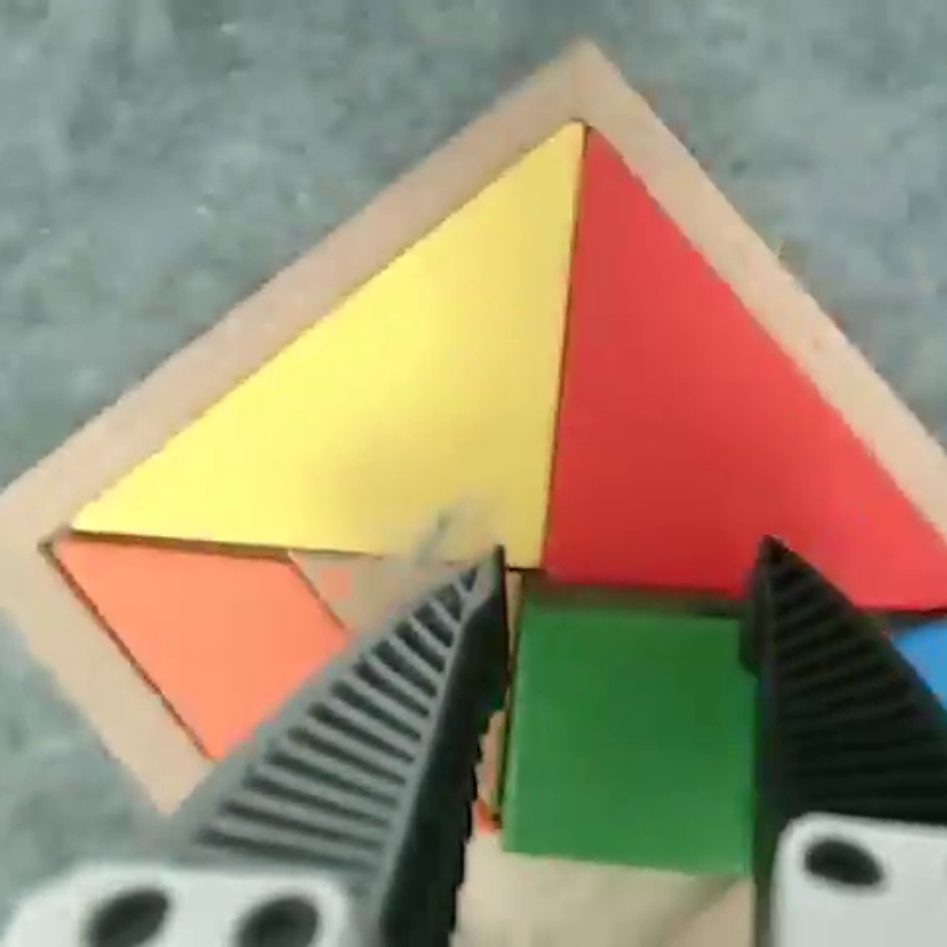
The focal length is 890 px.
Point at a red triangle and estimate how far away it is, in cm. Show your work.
Position in the image: (697, 444)
Edge pixels: (546, 570), (790, 364)
Size in the image = √((790 - 546)² + (570 - 364)²) = 319 px
Real size ≈ 4.8 cm
Distance = focal length · real size / size in the image = 890 · 4.8 / 319 = 13.4 cm
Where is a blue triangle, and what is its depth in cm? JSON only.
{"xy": [944, 650], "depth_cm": 12.8}
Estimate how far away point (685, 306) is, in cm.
13.4
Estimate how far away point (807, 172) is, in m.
0.146
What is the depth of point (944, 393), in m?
0.144
